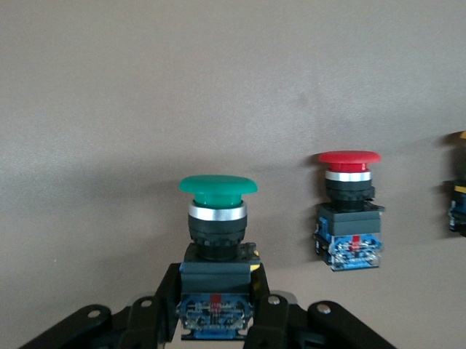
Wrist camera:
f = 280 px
Edge to edge, the red-capped button at pixel (352, 161) spans 15 millimeters.
Tip to tip, the red-capped button at pixel (352, 161) measures about 35 millimeters.
Checking the red-capped button at pixel (352, 161) against the green-capped button at pixel (214, 190), the farther from the camera turns out to be the red-capped button.
